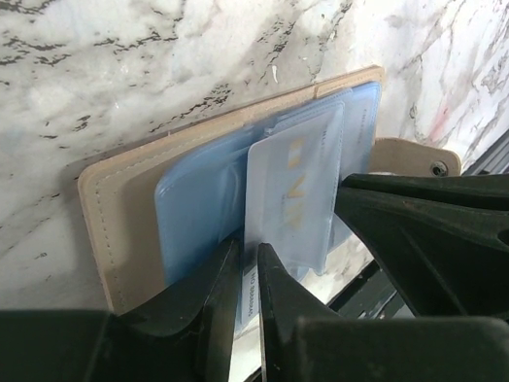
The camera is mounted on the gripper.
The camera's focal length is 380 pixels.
fingertip-to-beige cover at x=116, y=186 distance (metres) = 0.063
